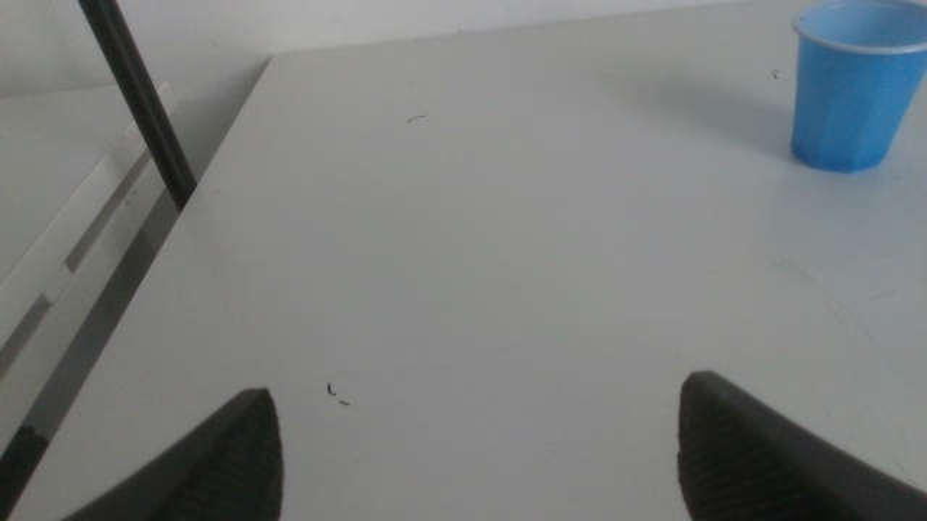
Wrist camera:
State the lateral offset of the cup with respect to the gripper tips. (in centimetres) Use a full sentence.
The lateral shift required before the jaws line up with the cup is 21.6 centimetres right.
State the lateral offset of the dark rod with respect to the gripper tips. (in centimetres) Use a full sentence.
The lateral shift required before the jaws line up with the dark rod is 19.7 centimetres left.
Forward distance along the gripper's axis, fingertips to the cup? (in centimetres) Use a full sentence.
Along the gripper's pointing direction, the cup lies ahead of the fingertips by 28.0 centimetres.
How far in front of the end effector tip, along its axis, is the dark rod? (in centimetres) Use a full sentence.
Along the tool axis, the dark rod sits beyond the tool tip by 33.3 centimetres.
